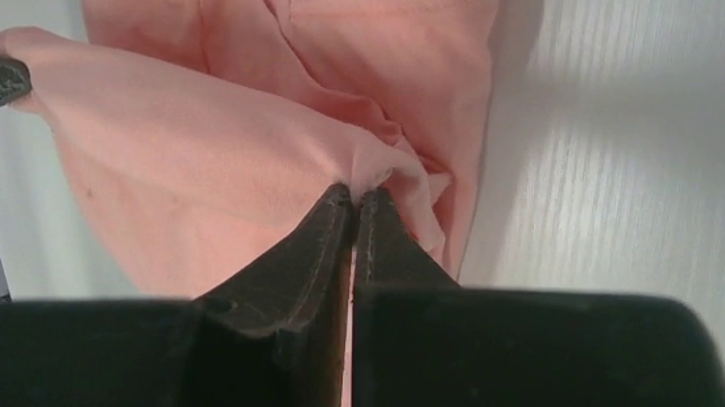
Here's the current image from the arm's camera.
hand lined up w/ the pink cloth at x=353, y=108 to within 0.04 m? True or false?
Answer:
true
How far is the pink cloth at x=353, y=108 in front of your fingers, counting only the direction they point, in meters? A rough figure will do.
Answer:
~0.05 m
